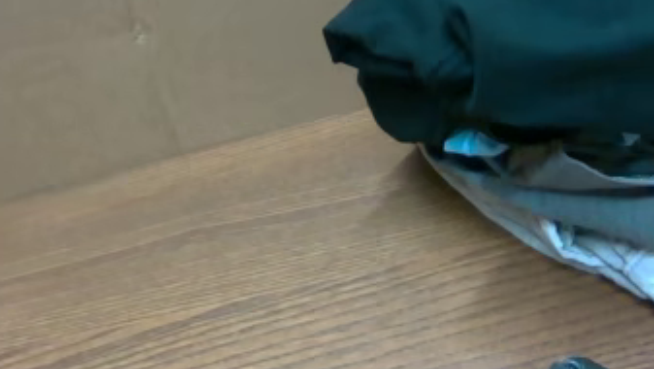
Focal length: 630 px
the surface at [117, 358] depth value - 388 mm.
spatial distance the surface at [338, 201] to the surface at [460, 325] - 165 mm.
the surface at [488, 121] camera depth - 298 mm.
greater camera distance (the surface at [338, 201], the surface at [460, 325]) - The surface at [338, 201].
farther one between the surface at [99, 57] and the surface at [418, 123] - The surface at [99, 57].
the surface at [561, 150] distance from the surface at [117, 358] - 283 mm.
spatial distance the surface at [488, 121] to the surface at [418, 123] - 98 mm.
